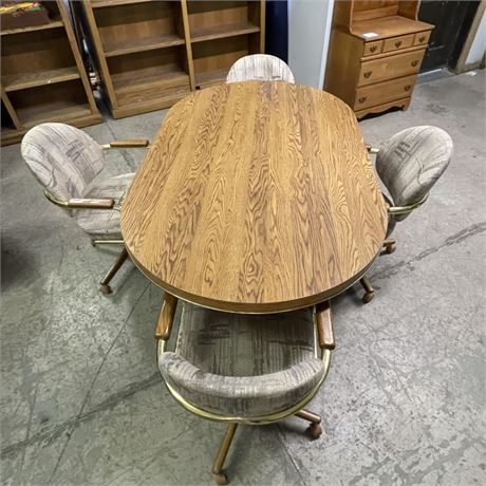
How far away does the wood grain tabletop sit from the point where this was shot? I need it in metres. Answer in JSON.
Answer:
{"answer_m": 1.82}
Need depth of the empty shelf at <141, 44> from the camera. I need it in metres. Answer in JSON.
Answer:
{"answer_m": 3.69}
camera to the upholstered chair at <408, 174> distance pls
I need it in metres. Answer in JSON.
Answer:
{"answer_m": 2.06}
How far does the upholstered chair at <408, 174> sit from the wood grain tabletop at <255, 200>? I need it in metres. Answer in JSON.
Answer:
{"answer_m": 0.71}
